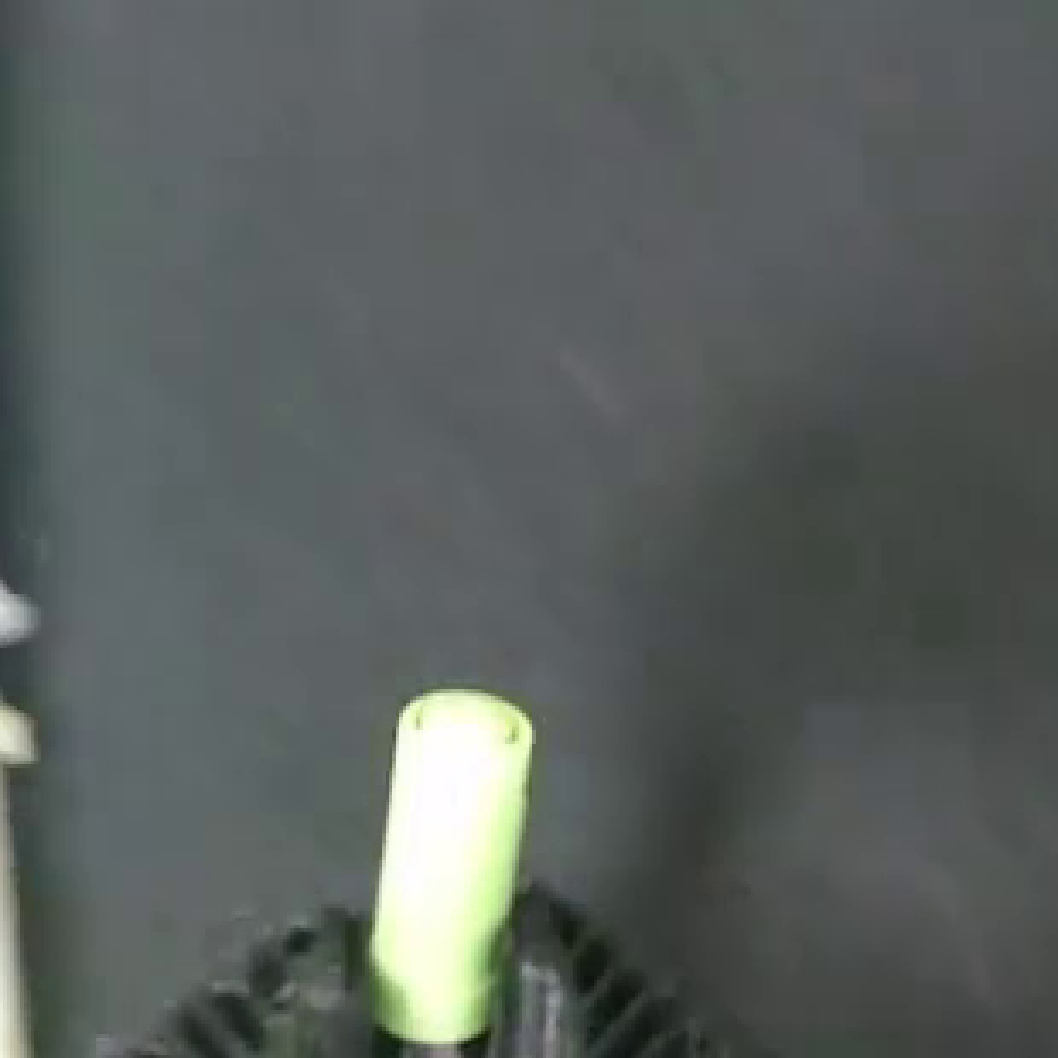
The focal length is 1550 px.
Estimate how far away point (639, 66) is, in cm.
12.5
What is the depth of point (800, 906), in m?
0.162
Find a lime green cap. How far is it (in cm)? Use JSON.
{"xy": [459, 783], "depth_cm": 11.5}
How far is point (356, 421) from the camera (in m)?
0.140
